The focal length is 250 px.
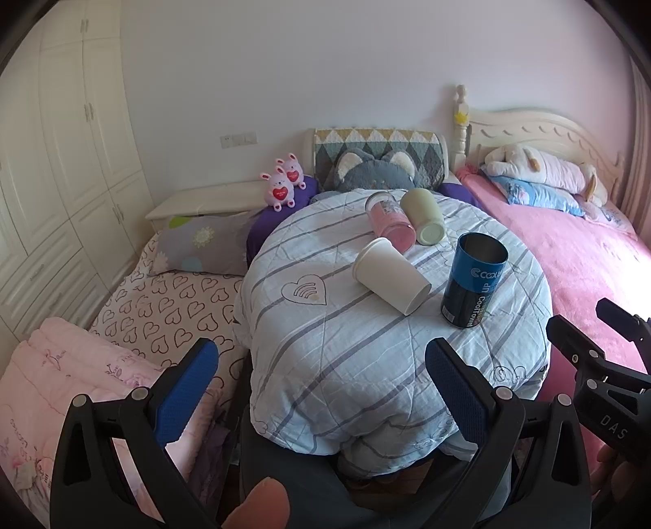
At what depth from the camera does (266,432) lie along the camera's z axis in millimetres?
324

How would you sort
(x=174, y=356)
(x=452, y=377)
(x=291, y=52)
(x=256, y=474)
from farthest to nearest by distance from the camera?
1. (x=291, y=52)
2. (x=174, y=356)
3. (x=256, y=474)
4. (x=452, y=377)

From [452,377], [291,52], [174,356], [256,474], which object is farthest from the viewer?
[291,52]

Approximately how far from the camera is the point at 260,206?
124.9cm

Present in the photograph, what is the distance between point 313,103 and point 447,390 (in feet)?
4.835

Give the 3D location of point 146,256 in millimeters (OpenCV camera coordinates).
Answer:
(-1046, -69, 1257)

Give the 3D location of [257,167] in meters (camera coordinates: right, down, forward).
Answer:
(-0.398, -0.648, 1.494)

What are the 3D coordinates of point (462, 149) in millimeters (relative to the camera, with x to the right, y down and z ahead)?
(808, -672, 1141)

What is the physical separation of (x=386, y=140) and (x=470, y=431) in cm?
130.1

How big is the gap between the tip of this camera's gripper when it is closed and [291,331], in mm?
192

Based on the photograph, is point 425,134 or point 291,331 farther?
point 425,134

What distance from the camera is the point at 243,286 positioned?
1.423 feet

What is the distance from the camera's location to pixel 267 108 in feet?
4.061

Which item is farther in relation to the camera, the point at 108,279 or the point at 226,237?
the point at 108,279

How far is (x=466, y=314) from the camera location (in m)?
0.270

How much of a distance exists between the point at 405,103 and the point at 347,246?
1154 millimetres

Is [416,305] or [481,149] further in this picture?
[481,149]

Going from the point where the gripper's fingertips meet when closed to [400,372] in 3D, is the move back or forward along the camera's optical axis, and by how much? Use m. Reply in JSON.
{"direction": "forward", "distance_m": 0.122}

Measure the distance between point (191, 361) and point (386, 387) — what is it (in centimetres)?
22.2

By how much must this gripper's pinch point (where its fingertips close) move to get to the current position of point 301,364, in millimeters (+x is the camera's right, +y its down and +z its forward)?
(-22, 81, 156)

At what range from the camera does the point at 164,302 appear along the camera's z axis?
3.240ft

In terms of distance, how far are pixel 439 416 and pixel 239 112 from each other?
165.2 centimetres

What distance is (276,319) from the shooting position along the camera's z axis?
0.331 metres

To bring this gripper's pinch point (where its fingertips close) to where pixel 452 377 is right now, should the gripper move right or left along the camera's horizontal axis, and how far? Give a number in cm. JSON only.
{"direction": "right", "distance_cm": 5.2}

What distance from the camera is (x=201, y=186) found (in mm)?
1630

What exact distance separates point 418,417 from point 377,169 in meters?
1.027

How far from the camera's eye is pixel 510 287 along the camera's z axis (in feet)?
1.058
